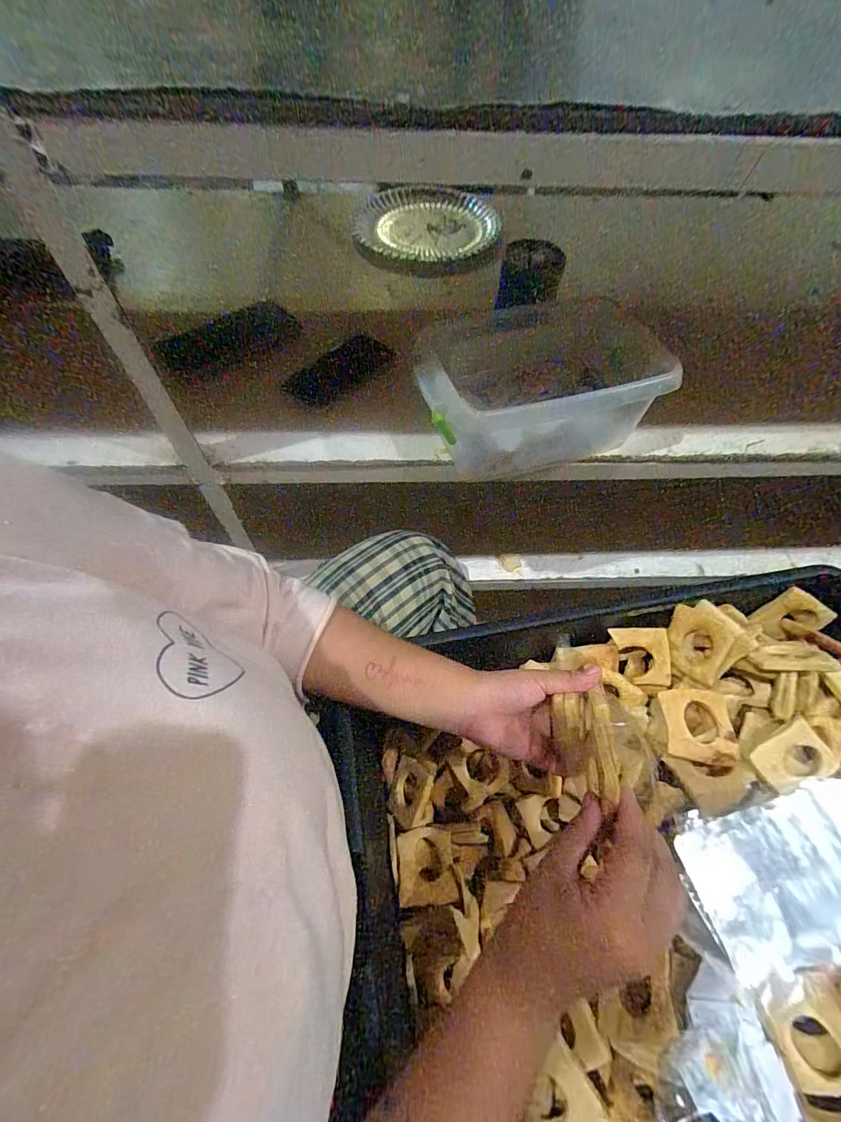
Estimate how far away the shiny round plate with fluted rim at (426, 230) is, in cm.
66.5
